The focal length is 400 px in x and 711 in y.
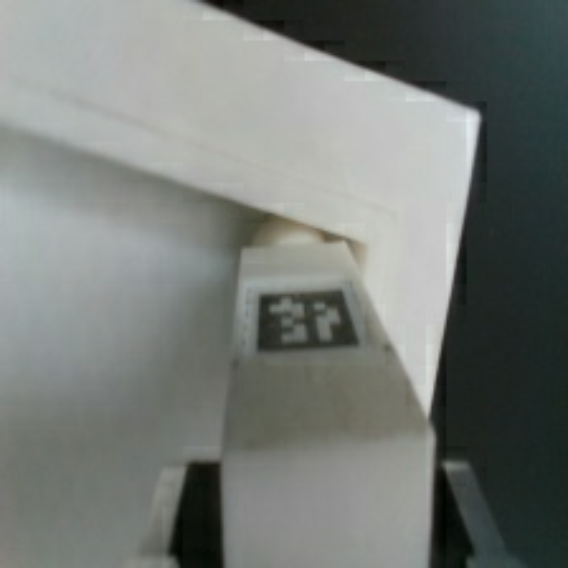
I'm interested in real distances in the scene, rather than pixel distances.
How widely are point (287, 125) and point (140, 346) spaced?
75mm

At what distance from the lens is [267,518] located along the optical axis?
65mm

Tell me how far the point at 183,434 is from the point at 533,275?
140mm

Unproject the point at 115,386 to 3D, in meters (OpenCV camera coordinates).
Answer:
(-0.064, 0.022, 0.150)

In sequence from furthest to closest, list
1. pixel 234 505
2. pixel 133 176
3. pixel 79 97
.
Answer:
pixel 133 176
pixel 79 97
pixel 234 505

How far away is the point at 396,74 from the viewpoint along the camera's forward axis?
0.461ft

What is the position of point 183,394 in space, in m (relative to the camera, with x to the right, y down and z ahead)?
(-0.040, 0.025, 0.152)

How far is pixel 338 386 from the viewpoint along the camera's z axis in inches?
2.87

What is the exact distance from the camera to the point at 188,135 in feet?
0.365

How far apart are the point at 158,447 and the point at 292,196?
0.082m

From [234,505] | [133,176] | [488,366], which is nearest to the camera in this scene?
[234,505]

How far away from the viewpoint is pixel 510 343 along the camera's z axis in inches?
6.31

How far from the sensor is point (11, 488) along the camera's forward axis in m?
0.154

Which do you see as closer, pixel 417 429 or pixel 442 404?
pixel 417 429

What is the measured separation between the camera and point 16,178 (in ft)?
0.444

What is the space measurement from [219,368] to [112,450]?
0.147 ft

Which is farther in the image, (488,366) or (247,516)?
(488,366)

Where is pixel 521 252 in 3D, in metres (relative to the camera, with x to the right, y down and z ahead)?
(0.089, -0.006, 0.154)

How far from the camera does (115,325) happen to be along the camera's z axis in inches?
5.74

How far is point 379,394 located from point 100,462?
0.124 metres

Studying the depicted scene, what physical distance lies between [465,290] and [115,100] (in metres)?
0.128

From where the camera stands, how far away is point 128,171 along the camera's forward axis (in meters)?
0.137

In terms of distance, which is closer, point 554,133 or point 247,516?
point 247,516
